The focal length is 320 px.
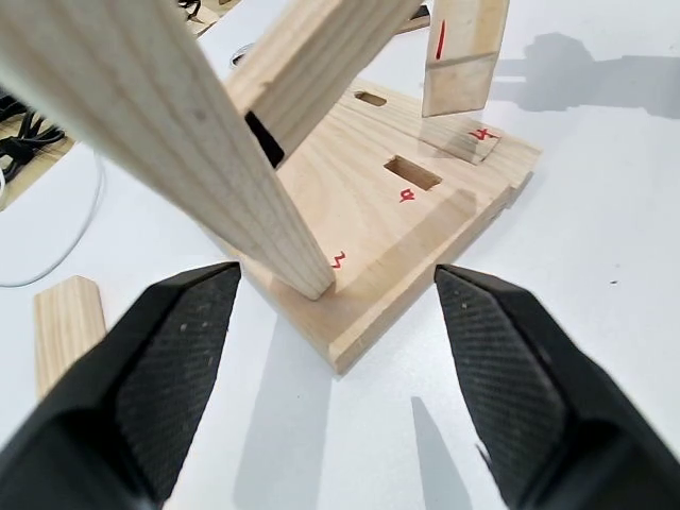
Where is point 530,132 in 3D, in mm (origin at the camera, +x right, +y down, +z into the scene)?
(135, -92, 226)

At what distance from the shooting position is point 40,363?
19.3 centimetres

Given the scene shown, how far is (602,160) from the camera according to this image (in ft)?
0.66

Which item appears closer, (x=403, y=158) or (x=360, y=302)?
(x=360, y=302)

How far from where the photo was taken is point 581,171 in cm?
20.1

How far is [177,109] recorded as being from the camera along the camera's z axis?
60 millimetres

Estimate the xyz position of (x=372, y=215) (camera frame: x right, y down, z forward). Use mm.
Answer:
(20, -28, 186)

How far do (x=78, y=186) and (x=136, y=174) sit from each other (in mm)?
337

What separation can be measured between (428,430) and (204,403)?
4.33 inches

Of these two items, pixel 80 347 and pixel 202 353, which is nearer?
pixel 202 353

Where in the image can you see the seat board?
(341, 175)

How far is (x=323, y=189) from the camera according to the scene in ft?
0.66

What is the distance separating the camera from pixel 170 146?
0.06 metres

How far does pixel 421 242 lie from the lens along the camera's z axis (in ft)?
0.56

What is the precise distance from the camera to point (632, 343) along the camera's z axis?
5.86 inches

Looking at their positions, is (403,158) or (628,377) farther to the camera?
(403,158)

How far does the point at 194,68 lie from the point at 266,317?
0.15 meters

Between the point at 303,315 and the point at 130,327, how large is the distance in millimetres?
108
